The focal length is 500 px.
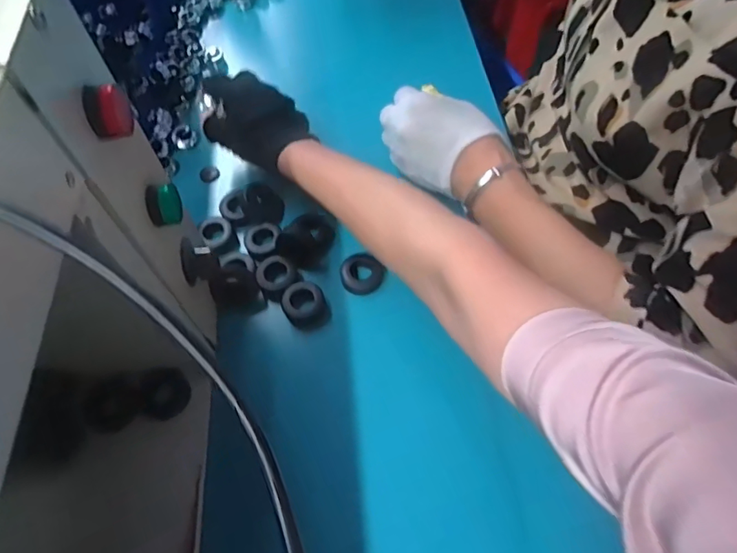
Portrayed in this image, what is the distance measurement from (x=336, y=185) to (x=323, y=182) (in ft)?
0.05

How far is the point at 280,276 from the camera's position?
0.46 m

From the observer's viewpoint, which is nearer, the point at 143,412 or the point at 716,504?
the point at 716,504

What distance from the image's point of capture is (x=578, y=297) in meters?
0.37

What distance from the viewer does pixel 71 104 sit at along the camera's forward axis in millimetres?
249

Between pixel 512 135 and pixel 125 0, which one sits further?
pixel 125 0

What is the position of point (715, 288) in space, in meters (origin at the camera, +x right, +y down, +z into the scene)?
(0.221, 0.008, 0.318)

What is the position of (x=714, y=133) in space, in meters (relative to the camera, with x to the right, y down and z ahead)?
(0.242, -0.100, 0.350)

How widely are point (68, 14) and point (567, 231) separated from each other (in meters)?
0.35

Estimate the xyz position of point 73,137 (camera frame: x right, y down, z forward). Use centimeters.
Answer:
(-14.5, -6.9, 24.6)

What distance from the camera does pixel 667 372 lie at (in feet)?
0.73

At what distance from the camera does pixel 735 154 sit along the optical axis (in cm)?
31.3

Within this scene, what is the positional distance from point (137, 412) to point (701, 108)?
0.48 metres

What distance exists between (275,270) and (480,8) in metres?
1.61

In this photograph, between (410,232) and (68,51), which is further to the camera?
(410,232)

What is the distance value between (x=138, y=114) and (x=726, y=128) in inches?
21.86

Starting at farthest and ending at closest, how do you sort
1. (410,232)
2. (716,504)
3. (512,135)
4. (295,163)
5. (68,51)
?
(512,135) → (295,163) → (410,232) → (68,51) → (716,504)

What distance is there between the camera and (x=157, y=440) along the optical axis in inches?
15.21

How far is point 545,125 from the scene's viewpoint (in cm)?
57.2

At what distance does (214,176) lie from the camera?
54.7cm

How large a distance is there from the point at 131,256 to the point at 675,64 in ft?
1.37

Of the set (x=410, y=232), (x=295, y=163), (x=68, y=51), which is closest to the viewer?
(x=68, y=51)

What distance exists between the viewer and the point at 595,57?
1.479 feet
